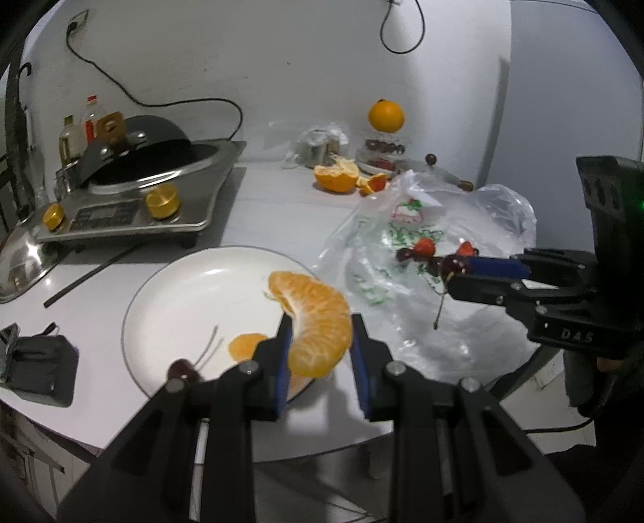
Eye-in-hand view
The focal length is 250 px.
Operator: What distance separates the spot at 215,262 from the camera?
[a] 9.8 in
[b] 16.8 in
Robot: [a]
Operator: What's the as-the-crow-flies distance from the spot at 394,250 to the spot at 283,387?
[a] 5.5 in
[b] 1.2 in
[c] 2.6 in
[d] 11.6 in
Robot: [d]
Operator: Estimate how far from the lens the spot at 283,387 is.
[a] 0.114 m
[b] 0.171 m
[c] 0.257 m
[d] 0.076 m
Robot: [d]
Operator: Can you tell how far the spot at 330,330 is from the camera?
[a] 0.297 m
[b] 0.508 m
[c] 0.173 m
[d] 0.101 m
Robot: [d]
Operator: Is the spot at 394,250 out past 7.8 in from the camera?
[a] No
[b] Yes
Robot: [b]
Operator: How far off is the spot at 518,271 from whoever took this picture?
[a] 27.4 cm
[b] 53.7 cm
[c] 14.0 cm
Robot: [c]
